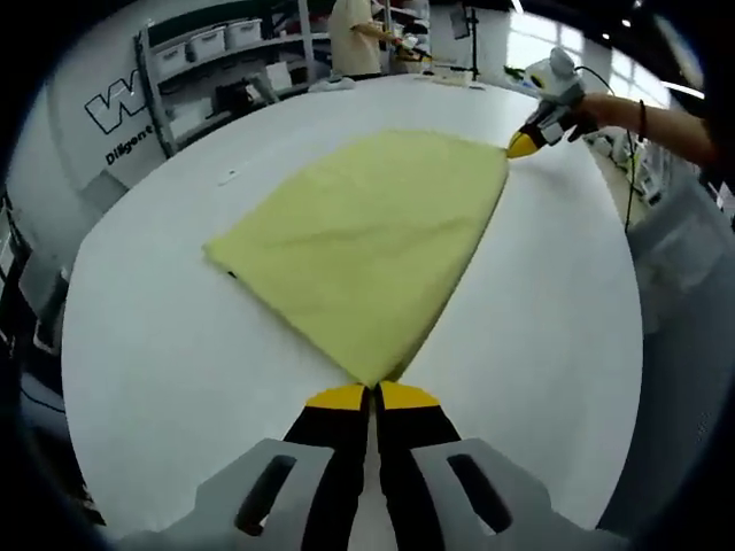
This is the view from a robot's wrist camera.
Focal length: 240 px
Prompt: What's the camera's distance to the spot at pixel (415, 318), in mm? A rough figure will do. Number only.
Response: 147

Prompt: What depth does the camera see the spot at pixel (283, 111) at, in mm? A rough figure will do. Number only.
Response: 633

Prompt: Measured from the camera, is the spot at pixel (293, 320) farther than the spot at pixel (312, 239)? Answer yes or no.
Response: no

